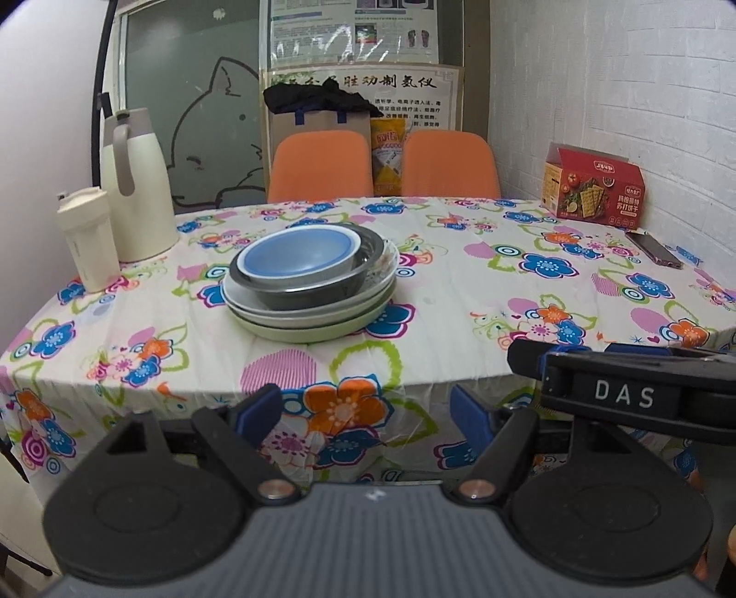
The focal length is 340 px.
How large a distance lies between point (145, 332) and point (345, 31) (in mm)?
1571

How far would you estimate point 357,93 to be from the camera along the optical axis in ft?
4.476

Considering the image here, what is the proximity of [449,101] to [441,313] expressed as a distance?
148.3 centimetres

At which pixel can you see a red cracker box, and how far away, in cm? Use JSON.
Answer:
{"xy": [594, 186], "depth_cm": 60.1}

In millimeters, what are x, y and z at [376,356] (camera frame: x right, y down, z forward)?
(-3, 41, 277)

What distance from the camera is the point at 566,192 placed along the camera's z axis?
0.623m

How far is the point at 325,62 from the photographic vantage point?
127.1 centimetres

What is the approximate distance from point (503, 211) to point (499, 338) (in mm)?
464

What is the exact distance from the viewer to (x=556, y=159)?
2.166 ft

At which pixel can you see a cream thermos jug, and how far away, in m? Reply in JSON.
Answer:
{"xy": [134, 184], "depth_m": 0.392}

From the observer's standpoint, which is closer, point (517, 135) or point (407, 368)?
point (407, 368)

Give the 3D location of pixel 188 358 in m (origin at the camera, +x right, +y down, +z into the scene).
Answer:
(-0.171, 0.047, 0.269)

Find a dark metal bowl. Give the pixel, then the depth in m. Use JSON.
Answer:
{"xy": [312, 296], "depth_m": 0.264}

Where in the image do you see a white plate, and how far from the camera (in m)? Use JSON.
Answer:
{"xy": [258, 306], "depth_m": 0.274}

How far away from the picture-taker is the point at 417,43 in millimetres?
1238

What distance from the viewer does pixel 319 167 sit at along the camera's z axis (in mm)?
1083

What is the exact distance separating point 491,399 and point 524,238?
1.158 ft

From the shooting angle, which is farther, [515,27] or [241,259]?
[515,27]

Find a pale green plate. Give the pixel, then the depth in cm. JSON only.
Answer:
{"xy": [316, 332], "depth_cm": 28.1}

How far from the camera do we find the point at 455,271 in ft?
1.369

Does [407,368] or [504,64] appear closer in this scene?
[407,368]

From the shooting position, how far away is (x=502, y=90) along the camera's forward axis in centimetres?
124.0

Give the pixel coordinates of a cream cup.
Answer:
(87,240)
